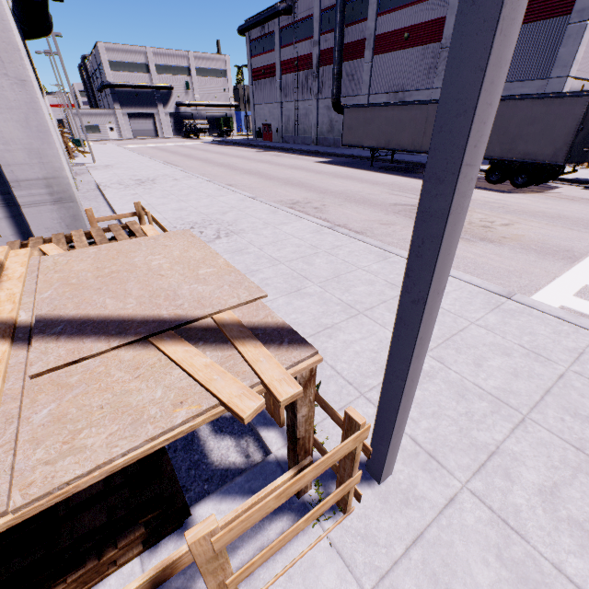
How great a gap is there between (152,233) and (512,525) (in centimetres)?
461

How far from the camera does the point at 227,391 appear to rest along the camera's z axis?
1522 mm

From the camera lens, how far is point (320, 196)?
13.8 meters

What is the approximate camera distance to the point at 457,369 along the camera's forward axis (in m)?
3.88

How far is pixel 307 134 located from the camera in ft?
125

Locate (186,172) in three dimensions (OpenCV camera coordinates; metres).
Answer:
(-6.90, -7.78, 18.78)

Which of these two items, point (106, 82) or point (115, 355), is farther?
point (106, 82)

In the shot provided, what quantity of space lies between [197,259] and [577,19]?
87.5 ft

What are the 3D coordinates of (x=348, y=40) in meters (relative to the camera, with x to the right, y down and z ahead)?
(5.34, -25.26, 29.23)

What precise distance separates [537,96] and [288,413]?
18.6m

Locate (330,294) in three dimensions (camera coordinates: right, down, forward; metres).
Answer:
(0.69, -0.01, 5.58)

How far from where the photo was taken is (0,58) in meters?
4.70

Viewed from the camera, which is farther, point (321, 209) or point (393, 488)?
point (321, 209)

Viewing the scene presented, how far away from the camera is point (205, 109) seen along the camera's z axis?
65250 millimetres

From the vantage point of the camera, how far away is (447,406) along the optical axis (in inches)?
133

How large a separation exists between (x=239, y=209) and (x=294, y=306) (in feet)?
22.8

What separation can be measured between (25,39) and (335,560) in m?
20.4

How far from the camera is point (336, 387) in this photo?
143 inches

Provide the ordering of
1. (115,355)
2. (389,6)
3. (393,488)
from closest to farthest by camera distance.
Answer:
(115,355) → (393,488) → (389,6)

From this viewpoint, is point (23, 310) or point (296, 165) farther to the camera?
point (296, 165)

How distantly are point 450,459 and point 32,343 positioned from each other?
3.55m

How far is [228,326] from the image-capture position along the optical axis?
201 centimetres

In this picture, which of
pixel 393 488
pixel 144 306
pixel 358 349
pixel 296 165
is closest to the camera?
pixel 144 306
